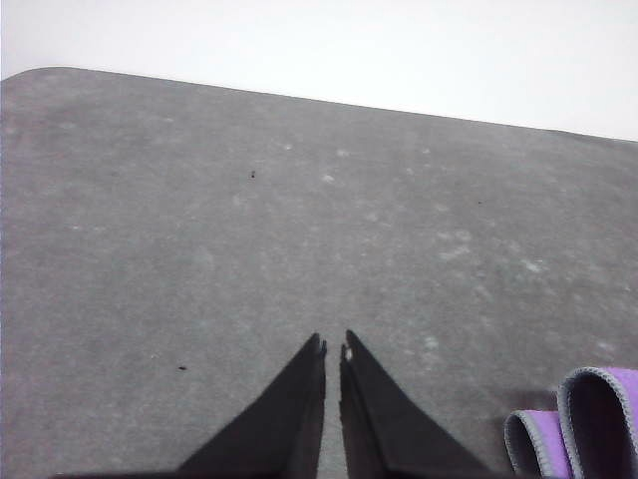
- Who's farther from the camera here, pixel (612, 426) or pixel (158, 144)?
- pixel (158, 144)
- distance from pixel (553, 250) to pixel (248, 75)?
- 500 millimeters
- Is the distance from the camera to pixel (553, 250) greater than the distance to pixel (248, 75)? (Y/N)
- N
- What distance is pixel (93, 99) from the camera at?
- 577 millimeters
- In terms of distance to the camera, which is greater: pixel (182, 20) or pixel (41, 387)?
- pixel (182, 20)
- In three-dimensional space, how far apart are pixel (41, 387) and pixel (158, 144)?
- 319 millimeters
